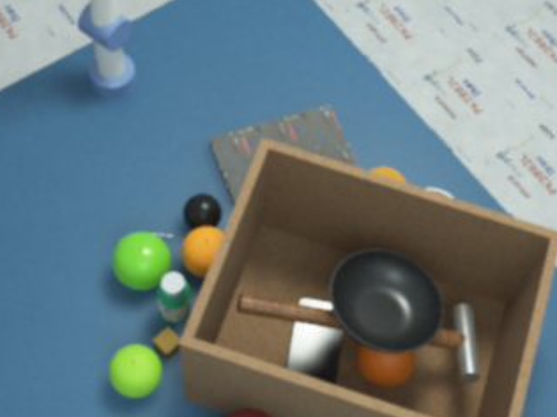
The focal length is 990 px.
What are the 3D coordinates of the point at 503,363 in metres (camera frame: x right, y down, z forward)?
(0.294, 0.202, 1.288)

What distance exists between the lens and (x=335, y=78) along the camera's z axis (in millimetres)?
1606

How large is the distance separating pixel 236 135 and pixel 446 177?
330mm

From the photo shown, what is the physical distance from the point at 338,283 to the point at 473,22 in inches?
65.73

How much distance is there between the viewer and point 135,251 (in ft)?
4.461

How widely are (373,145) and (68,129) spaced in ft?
1.546

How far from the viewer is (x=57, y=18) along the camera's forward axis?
8.838 feet

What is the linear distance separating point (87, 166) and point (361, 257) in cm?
45.8

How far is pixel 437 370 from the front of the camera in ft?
4.532

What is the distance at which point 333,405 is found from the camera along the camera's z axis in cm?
116.0

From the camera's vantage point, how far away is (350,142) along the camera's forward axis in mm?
1552

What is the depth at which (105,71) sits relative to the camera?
152.4 centimetres

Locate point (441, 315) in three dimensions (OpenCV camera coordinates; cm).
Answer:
(21.0, 13.8, 127.9)

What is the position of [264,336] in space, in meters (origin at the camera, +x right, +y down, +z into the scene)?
(-0.020, 0.180, 1.390)

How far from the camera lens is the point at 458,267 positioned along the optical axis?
1387mm

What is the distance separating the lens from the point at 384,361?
1.305 metres

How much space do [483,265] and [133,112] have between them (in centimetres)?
58.8

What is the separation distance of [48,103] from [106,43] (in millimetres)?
177
